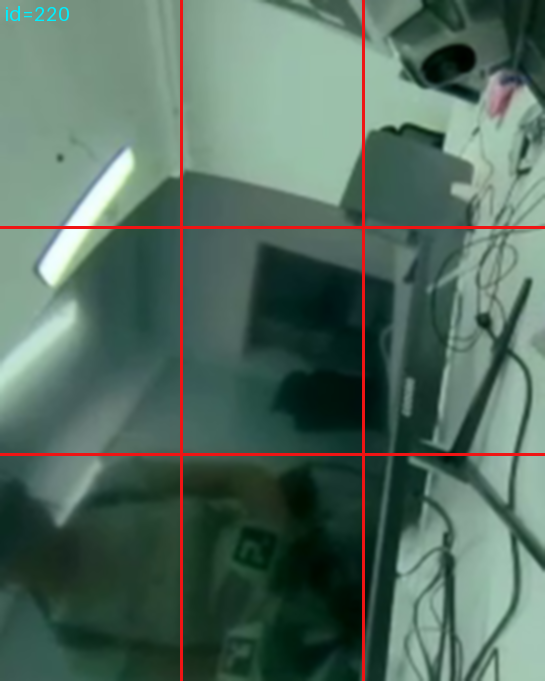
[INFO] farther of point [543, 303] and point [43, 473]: point [543, 303]
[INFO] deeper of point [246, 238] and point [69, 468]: point [246, 238]
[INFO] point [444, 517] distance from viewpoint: 0.412 m
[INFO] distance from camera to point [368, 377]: 0.358 m
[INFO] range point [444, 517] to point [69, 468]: 0.399 m
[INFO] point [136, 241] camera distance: 0.484 m
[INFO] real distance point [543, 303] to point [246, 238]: 0.330 m
